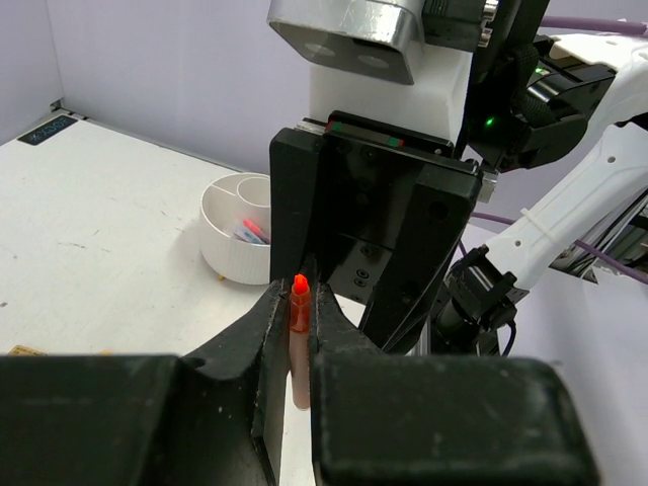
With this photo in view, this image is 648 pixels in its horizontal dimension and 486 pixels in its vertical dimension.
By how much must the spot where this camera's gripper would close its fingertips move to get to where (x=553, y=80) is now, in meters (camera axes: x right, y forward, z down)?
(0.137, 0.069, -0.109)

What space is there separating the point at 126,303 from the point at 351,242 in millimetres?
397

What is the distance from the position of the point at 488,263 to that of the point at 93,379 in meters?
0.487

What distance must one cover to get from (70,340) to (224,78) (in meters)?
0.484

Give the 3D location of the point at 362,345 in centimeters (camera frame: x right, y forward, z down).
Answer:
(1.0, 8.7, 2.2)

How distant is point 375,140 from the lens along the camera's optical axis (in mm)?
146

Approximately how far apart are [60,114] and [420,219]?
0.841 m

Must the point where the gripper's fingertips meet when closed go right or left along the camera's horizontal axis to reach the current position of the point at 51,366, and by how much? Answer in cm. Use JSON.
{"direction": "left", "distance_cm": 1.8}

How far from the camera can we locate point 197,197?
0.654 metres

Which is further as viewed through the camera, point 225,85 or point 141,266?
point 225,85

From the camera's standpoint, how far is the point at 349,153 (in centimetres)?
15.1

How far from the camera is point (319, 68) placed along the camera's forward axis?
0.145 meters

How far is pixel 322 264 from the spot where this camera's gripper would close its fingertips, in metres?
0.044

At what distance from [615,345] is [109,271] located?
2.553 ft

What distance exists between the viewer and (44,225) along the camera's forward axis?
1.761 ft

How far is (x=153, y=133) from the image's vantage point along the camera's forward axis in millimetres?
785

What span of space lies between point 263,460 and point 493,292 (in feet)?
1.420

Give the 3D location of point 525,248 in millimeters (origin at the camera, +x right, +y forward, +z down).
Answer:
(234, 441, 2)

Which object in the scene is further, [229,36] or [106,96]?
[106,96]

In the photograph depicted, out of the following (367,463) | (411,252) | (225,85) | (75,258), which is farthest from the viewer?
(225,85)

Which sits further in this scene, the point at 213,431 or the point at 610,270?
the point at 610,270

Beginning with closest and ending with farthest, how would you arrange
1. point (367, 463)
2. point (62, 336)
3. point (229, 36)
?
point (367, 463)
point (62, 336)
point (229, 36)

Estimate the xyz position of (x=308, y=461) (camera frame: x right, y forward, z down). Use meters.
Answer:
(-0.008, 0.404, 0.219)

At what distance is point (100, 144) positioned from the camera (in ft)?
2.279

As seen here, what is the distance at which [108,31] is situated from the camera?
0.678 metres

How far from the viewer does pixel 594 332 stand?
65.5 centimetres

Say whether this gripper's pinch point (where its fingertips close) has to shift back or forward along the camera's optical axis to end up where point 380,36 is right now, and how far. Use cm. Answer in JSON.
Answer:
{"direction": "back", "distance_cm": 4.5}
